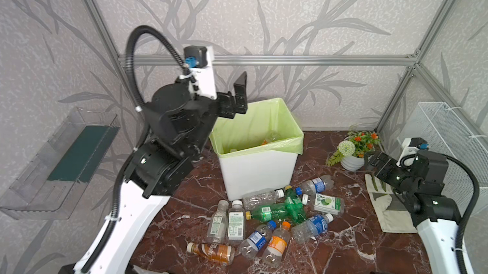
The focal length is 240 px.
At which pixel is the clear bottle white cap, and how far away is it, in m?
(256, 198), 0.933 m
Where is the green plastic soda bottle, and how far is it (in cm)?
(265, 212), 88.7 cm
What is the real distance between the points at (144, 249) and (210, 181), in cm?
35.2
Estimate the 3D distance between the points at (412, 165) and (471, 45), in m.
0.515
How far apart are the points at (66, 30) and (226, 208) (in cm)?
78.1
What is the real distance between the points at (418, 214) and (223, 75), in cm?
85.8
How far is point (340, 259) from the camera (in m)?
0.838
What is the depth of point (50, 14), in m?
0.676
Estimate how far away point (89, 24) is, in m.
0.830
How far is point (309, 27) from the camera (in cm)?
90.4
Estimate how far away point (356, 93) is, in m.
1.131
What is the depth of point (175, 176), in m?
0.378
